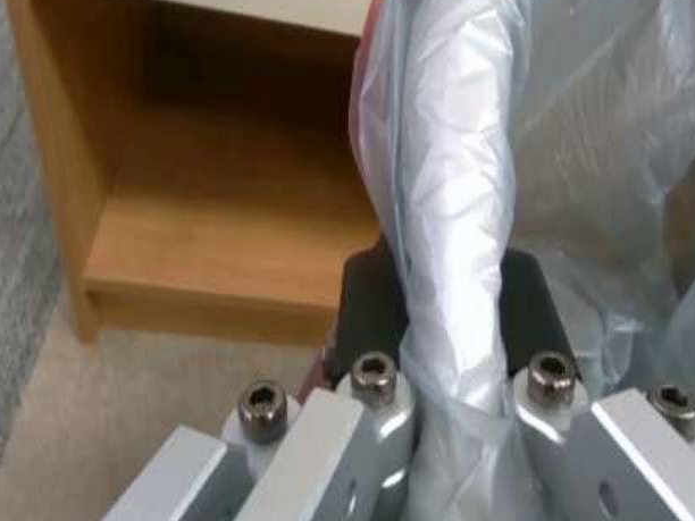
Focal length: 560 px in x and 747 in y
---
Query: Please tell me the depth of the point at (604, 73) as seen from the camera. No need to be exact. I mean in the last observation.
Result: 15 centimetres
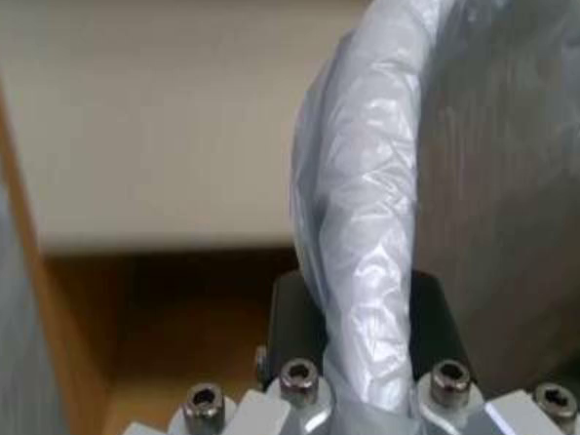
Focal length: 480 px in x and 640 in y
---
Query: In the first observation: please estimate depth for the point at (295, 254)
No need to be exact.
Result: 53 centimetres
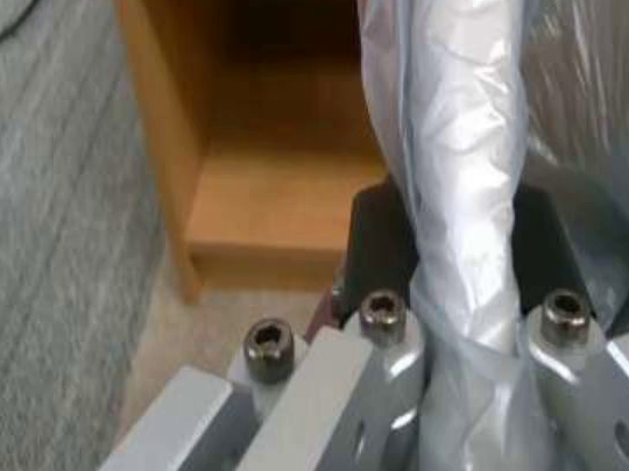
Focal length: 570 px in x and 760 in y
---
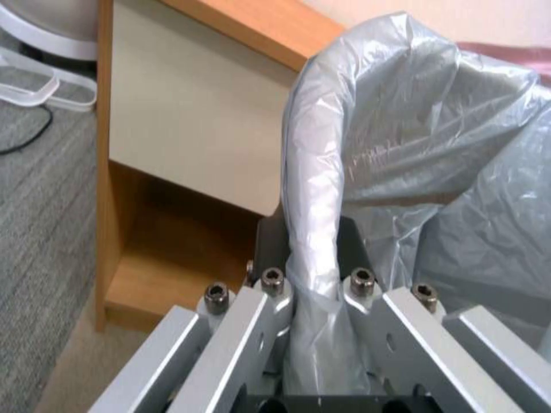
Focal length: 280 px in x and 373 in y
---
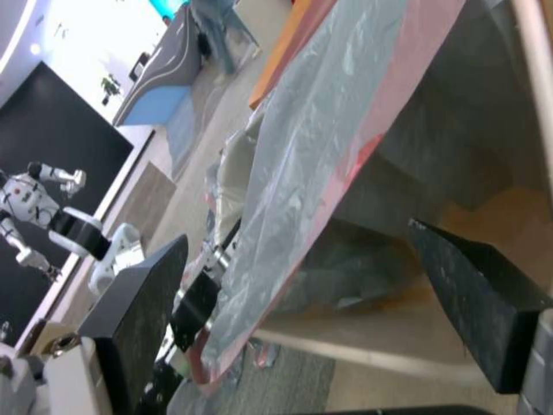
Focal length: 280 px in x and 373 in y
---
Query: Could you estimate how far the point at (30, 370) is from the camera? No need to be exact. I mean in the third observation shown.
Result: 52 centimetres
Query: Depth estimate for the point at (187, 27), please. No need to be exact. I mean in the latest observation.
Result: 441 centimetres
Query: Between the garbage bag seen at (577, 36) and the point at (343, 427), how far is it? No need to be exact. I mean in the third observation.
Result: 12 centimetres
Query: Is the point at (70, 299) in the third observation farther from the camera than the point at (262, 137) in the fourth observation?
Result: yes
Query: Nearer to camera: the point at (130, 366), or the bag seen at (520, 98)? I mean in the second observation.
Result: the bag seen at (520, 98)
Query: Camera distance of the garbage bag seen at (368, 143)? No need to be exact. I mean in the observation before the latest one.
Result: 15 centimetres
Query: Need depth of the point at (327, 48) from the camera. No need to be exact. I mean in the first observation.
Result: 70 centimetres
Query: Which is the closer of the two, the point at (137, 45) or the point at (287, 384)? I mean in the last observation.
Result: the point at (287, 384)
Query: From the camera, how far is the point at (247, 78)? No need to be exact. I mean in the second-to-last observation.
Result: 28 centimetres
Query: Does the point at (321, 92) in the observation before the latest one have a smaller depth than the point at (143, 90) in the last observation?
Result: yes
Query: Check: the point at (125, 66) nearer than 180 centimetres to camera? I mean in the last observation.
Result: no
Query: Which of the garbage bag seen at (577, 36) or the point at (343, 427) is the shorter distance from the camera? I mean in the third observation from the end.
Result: the point at (343, 427)
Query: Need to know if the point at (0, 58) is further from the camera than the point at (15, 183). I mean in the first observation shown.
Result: yes
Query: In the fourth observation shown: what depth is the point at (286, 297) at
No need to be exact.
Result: 9 centimetres
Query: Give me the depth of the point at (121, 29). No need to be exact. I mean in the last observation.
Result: 438 centimetres
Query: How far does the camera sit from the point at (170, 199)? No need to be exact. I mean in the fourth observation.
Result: 63 centimetres
